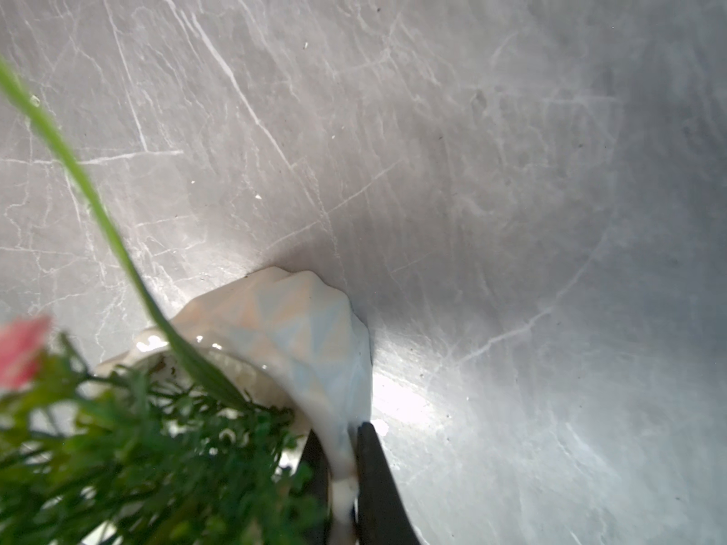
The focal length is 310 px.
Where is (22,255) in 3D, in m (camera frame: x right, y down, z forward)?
(-0.207, -0.010, 0.171)

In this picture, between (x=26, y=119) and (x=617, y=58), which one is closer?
(x=617, y=58)

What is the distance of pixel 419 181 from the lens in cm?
14.7

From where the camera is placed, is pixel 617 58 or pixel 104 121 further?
pixel 104 121

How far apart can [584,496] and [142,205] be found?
0.885 feet

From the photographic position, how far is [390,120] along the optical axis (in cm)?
14.5

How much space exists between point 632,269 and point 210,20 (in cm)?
22.8

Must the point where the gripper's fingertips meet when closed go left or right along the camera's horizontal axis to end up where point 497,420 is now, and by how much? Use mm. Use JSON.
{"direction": "right", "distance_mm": 73}

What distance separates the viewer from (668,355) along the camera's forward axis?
0.491ft

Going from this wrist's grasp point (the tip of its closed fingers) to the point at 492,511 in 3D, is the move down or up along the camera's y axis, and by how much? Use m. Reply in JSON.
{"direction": "down", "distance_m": 0.068}

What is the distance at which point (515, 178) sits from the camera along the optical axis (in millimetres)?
144

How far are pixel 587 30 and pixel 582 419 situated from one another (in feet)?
0.54

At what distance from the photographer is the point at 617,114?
0.14 m

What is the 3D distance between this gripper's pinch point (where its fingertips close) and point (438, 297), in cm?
8.1

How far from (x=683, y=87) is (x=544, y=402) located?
0.459ft

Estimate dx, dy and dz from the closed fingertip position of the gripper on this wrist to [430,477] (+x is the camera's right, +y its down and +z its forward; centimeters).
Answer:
(4.1, 5.3, 7.2)

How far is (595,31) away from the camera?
5.27 inches

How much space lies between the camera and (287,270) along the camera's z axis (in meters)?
0.16

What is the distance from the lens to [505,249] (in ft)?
0.49

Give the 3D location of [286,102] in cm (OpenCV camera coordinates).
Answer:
(-3.8, -7.8, 14.7)

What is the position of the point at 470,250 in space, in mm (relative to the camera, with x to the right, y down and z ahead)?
(50, -10, 150)

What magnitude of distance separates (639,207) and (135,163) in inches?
9.74

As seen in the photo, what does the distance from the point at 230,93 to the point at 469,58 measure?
0.12 metres

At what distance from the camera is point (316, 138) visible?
148 mm
